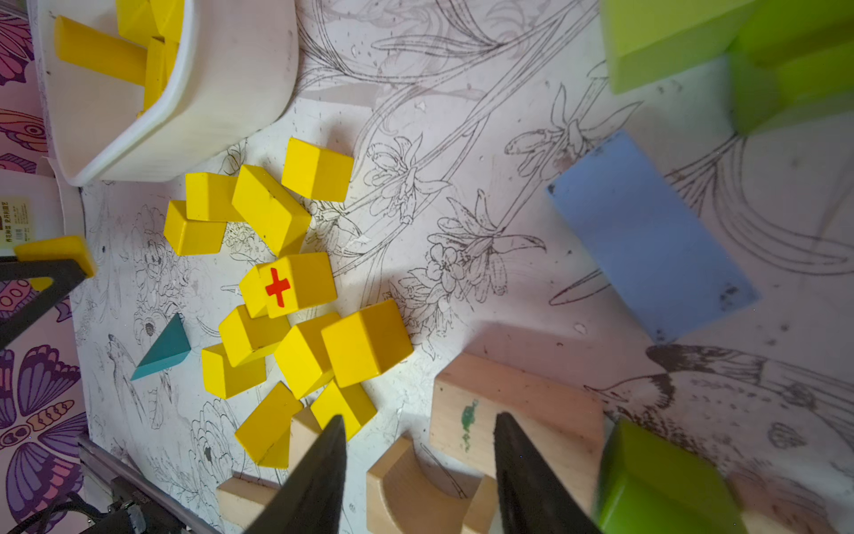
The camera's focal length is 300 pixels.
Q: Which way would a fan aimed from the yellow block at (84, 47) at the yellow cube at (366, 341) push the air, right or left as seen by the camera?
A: right
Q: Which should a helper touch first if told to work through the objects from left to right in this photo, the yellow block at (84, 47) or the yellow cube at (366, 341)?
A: the yellow block
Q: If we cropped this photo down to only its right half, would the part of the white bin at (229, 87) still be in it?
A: no
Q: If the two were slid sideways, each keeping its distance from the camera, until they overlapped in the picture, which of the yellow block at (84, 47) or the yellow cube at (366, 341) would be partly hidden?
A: the yellow block
